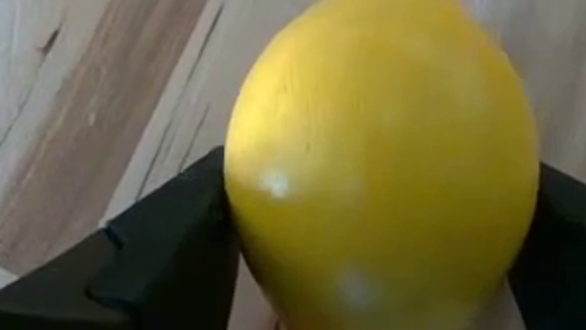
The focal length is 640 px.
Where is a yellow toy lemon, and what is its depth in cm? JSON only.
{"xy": [384, 142], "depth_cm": 7.6}
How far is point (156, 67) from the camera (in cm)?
11.9
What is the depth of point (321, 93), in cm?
7.9
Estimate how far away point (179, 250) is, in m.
0.072
